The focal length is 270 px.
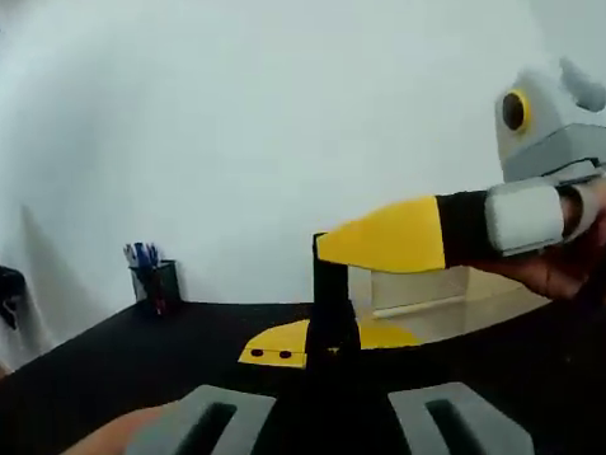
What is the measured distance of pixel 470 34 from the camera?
443mm

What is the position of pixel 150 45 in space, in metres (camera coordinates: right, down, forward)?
(-0.398, -0.437, 0.478)

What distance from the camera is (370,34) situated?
45.9 centimetres

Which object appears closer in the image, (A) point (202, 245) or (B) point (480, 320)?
(B) point (480, 320)

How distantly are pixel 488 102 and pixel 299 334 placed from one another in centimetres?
64.7

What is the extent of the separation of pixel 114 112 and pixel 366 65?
60.1cm

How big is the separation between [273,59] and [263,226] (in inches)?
13.53

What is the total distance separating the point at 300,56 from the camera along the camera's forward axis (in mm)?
472

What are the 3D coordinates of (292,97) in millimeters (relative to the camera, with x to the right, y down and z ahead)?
(-23, -252, 481)

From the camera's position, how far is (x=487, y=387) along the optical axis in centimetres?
18.4

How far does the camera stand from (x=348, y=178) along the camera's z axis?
1.614 feet

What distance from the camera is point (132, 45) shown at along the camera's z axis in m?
0.478

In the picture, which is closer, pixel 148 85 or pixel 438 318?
pixel 438 318

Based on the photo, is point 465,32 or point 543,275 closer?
point 543,275

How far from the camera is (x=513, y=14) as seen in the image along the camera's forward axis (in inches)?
16.50

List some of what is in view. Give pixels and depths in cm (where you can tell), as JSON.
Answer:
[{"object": "black table", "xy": [104, 361]}, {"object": "black pen holder", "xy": [154, 277], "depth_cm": 43.5}]

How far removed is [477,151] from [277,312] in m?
0.523

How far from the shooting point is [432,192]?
1.599 feet
